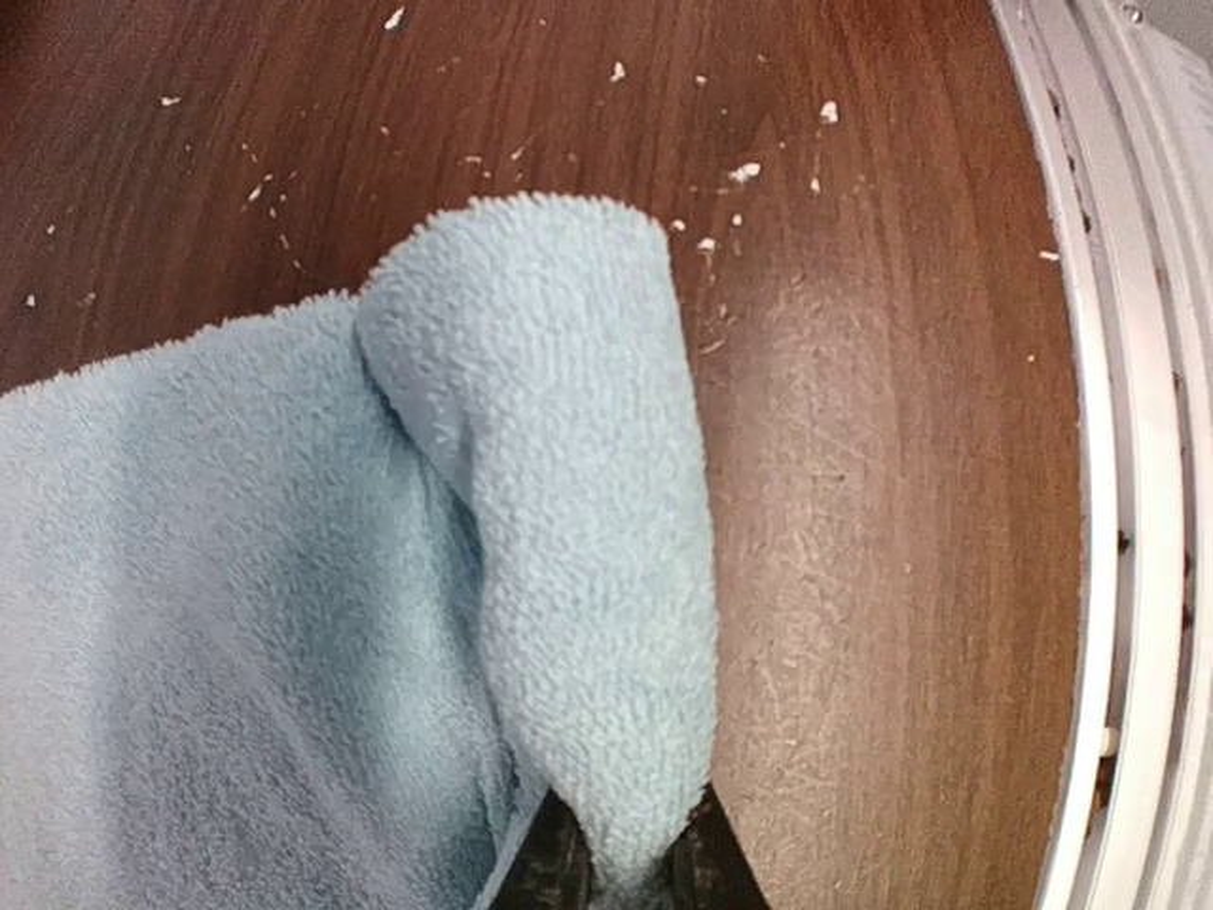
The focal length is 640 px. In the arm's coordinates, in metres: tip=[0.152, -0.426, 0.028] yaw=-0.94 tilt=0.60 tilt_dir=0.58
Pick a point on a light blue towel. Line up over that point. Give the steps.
Light blue towel: pixel (355, 564)
Where the gripper would land: (629, 804)
Offset right in the image ≈ -0.047 m
Offset up in the image ≈ 0.038 m
Image right, in the arm's axes = (cos(yaw), sin(yaw)) = (cos(-0.94), sin(-0.94)) = (0.590, -0.808)
Image up, in the arm's axes = (-sin(yaw), cos(yaw)) = (0.808, 0.590)
Move = offset right × image right + offset up × image up = -0.047 × (0.590, -0.808) + 0.038 × (0.808, 0.590) = (0.003, 0.060) m
New position = tip + move = (0.152, -0.426) + (0.003, 0.060) = (0.155, -0.366) m
Distance to move = √(0.003² + 0.060²) = 0.060 m
Lined up to begin with (within 0.02 m)? 0.060 ≥ 0.02, so no
